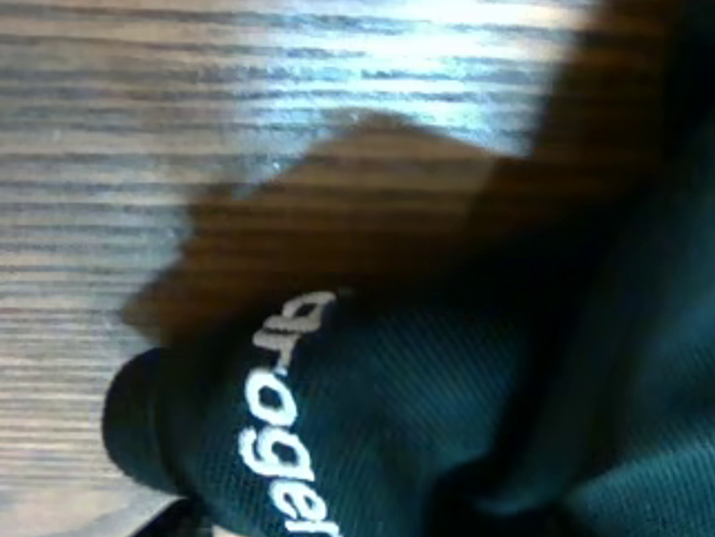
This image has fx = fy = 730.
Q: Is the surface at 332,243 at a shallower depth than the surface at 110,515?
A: Yes.
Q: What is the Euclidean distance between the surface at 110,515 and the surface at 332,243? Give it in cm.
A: The surface at 332,243 lies at a distance from the surface at 110,515 of about 9.2 centimetres.
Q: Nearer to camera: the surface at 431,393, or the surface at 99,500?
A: In the comparison between the surface at 431,393 and the surface at 99,500, the closer to the camera is the surface at 431,393.
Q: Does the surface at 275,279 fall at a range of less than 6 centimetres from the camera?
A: No.
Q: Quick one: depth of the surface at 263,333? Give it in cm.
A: The estimated depth of the surface at 263,333 from the camera is 8.8 centimetres.
